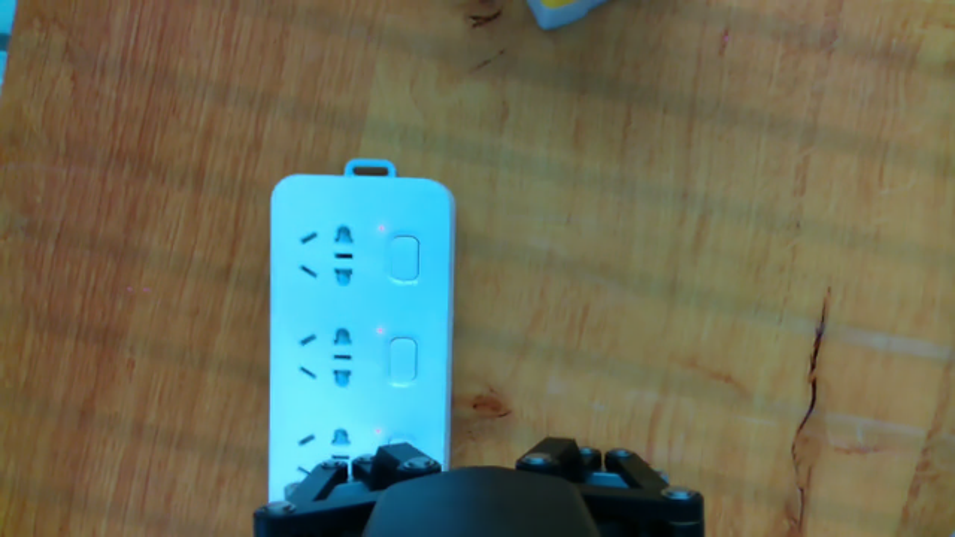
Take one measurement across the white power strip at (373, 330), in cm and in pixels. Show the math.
Actual span ≈ 7.5 cm
Opposite edges: (270, 329), (451, 331)
Apparent span = √((451 - 270)² + (331 - 329)²) = 181 px
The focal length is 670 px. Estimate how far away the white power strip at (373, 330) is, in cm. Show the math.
Distance from the camera = focal length × actual span / apparent span = 670 × 7.5 / 181 = 27.8 cm
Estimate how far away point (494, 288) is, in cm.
30.5
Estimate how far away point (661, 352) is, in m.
0.304
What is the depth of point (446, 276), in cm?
27.7
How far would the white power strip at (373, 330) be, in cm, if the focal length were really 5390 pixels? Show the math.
Distance from the camera = focal length × actual span / apparent span = 5390 × 7.5 / 181 = 223.3 cm
